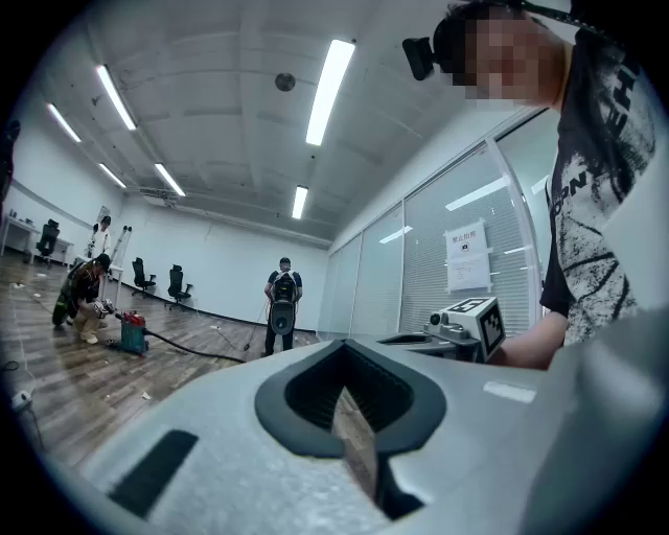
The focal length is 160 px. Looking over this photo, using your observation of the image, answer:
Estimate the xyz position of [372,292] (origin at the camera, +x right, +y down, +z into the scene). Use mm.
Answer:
(428, 322, 2059)

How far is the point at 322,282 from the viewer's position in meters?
4.700

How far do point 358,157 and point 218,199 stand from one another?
354.8cm

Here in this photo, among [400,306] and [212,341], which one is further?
[212,341]

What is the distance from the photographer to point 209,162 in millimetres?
2730

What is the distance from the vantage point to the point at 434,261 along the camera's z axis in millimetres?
1229

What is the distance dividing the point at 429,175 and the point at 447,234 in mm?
736

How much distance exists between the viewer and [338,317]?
9.877 ft

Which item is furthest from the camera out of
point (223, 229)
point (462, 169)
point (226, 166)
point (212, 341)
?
point (223, 229)

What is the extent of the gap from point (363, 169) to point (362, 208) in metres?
0.790

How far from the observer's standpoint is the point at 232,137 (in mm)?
2224

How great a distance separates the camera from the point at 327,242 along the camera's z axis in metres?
4.538

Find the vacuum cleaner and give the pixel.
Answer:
[134, 332]

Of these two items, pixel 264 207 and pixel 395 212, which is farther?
pixel 264 207

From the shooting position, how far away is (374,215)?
7.853 feet

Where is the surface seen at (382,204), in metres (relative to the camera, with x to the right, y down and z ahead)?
(0.627, -0.961, 2.245)

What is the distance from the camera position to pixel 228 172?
10.348 feet

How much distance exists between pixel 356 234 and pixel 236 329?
11.019ft
